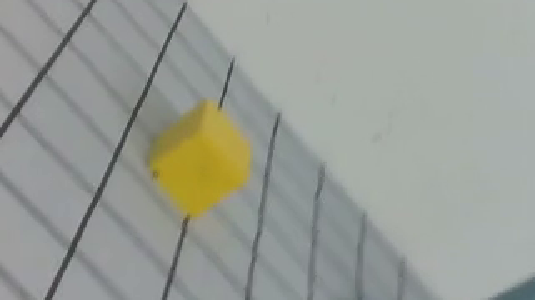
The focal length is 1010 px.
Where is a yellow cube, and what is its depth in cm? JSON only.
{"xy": [200, 157], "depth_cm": 47.6}
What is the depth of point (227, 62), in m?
0.67
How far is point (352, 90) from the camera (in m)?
0.70
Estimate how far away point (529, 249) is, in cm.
76.7
